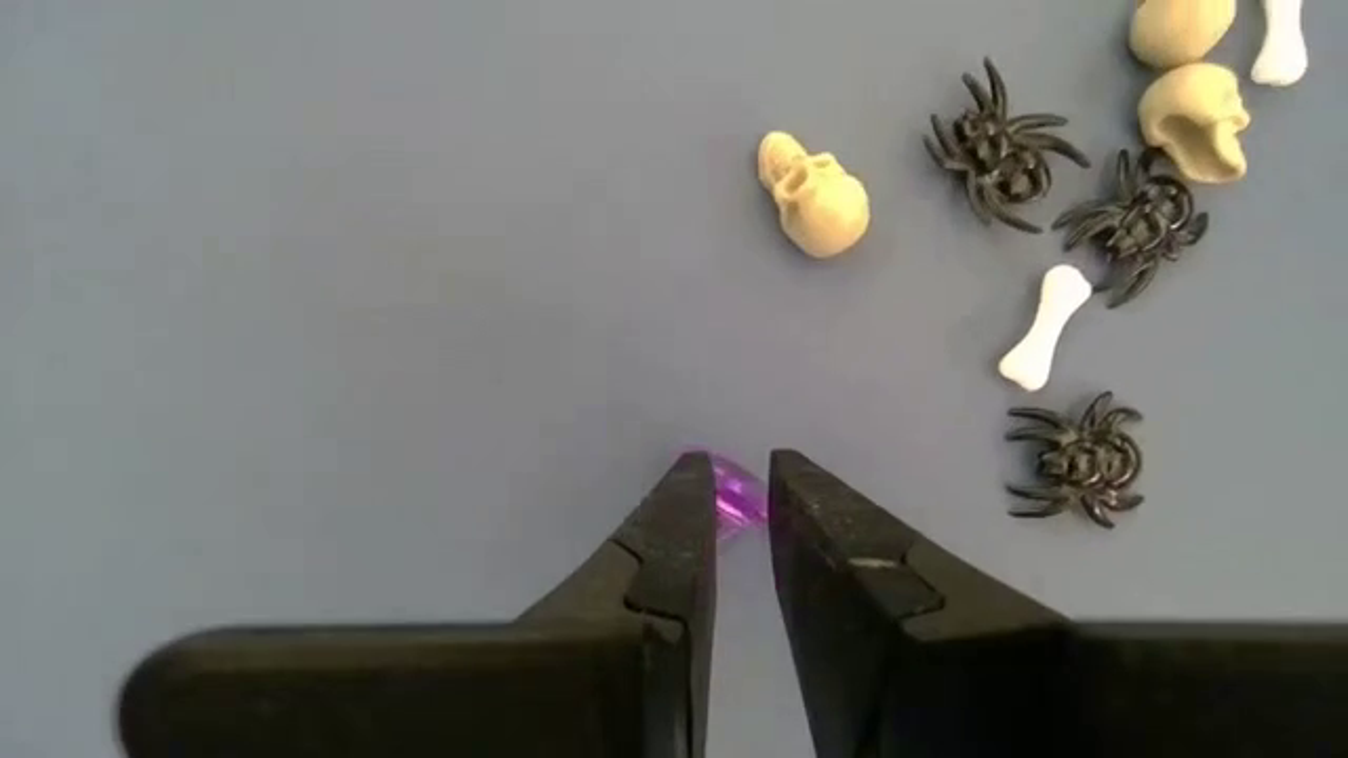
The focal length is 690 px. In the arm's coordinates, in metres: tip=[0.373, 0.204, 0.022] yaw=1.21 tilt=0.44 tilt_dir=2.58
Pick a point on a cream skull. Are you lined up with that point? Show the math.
Cream skull: at (822, 201)
Spot straight below the gripper: (718, 481)
Gap right in the picture ≈ 0.016 m
Gap up in the picture ≈ 0.050 m
Picture right, in the arm's axes = (cos(yaw), sin(yaw)) = (cos(1.21), sin(1.21)) = (0.353, 0.936)
Picture up, in the arm's axes = (-sin(yaw), cos(yaw)) = (-0.936, 0.353)
Move = gap right * picture right + gap up * picture up = 0.016 * (0.353, 0.936) + 0.050 * (-0.936, 0.353) = (-0.041, 0.033) m
Target = tip + move = (0.373, 0.204) + (-0.041, 0.033) = (0.332, 0.237) m
Distance to move = sqrt((-0.041)^2 + 0.033^2) = 0.053 m
Lined up (within 0.02 m)? 0.053 >= 0.02, so no
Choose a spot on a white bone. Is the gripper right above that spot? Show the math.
White bone: at (1064, 291)
Spot straight below the gripper: (718, 481)
Gap right in the picture ≈ 0.068 m
Gap up in the picture ≈ 0.037 m
Picture right, in the arm's axes = (cos(yaw), sin(yaw)) = (cos(1.21), sin(1.21)) = (0.353, 0.936)
Picture up, in the arm's axes = (-sin(yaw), cos(yaw)) = (-0.936, 0.353)
Move = gap right * picture right + gap up * picture up = 0.068 * (0.353, 0.936) + 0.037 * (-0.936, 0.353) = (-0.011, 0.077) m
Target = tip + move = (0.373, 0.204) + (-0.011, 0.077) = (0.362, 0.281) m
Distance to move = sqrt((-0.011)^2 + 0.077^2) = 0.078 m
Lined up (within 0.02 m)? 0.078 >= 0.02, so no
